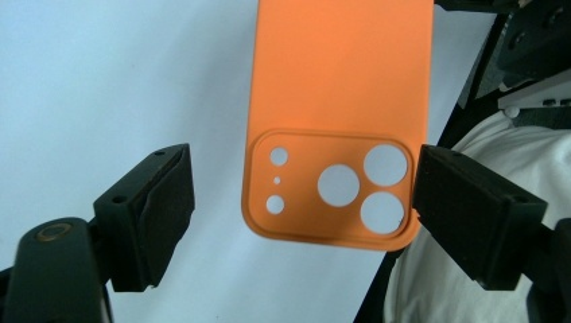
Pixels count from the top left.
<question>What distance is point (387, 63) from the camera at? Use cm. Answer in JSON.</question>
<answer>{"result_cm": 12.1}</answer>
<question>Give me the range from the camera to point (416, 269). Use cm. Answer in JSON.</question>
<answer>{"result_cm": 29.4}</answer>
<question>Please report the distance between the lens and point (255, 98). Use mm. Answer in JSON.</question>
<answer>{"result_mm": 125}</answer>
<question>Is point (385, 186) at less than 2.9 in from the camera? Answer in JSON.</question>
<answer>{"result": false}</answer>
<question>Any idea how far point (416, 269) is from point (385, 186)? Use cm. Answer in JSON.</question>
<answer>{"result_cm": 22.3}</answer>
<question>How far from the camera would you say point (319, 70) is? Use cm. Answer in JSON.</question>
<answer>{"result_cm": 12.4}</answer>
